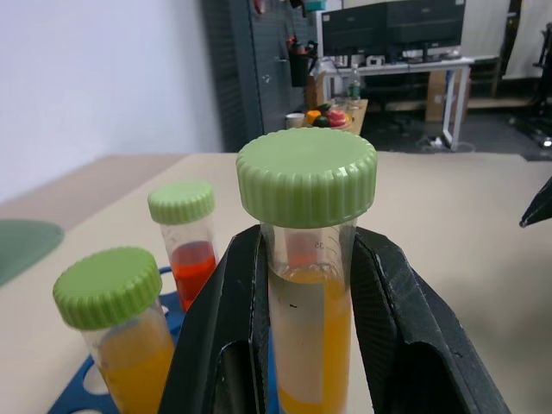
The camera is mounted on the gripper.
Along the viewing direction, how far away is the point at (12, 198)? 56.2 centimetres
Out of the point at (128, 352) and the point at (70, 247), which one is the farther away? the point at (70, 247)
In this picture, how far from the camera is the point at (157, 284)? 12.5 centimetres
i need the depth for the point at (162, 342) 13.5 centimetres
